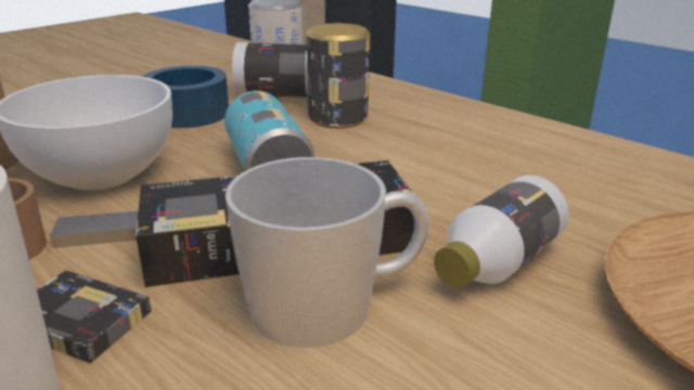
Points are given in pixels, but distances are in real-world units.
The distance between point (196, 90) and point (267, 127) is 198 mm.
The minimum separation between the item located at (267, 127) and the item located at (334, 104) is 65 mm.
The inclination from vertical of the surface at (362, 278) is 6°.
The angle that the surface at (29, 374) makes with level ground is 89°.
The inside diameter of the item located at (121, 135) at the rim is 147 mm.
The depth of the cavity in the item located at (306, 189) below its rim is 91 mm.
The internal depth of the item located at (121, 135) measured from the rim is 73 mm.
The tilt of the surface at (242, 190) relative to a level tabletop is 88°.
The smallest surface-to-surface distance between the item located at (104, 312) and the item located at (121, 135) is 120 mm.
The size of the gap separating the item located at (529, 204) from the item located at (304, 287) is 10 mm.
